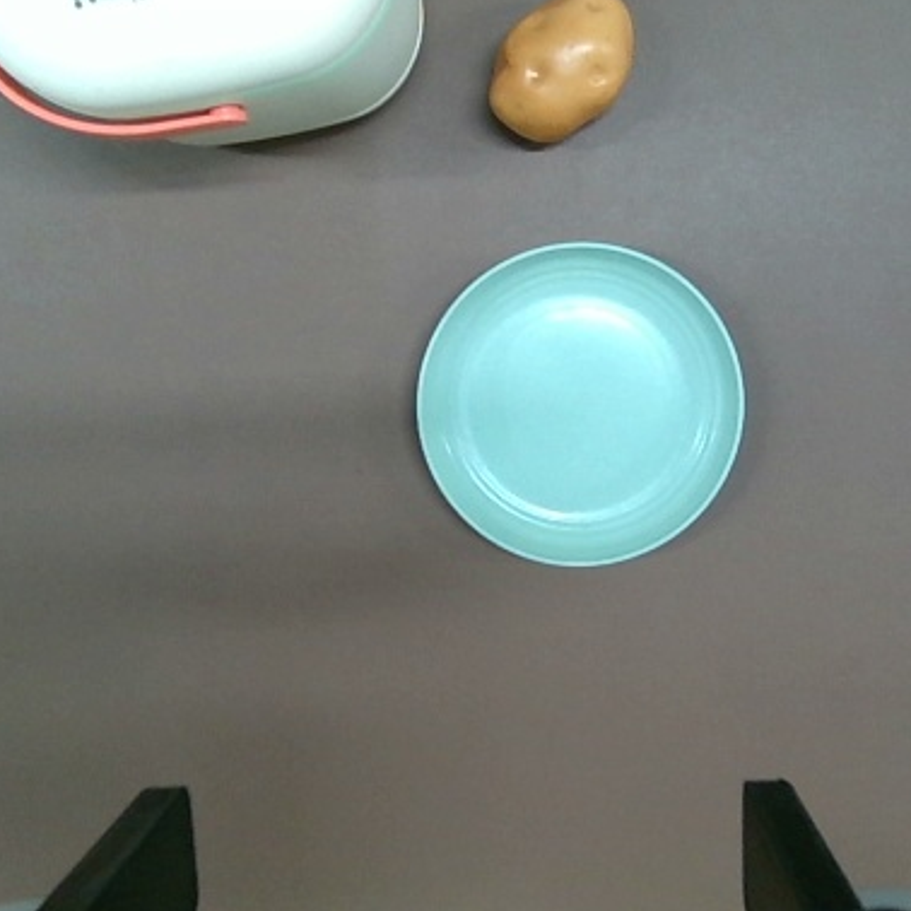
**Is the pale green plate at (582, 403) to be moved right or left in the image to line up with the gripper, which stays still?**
left

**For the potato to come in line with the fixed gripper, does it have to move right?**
no

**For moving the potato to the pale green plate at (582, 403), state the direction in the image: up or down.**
down

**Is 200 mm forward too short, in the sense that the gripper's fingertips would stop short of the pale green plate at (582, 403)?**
yes

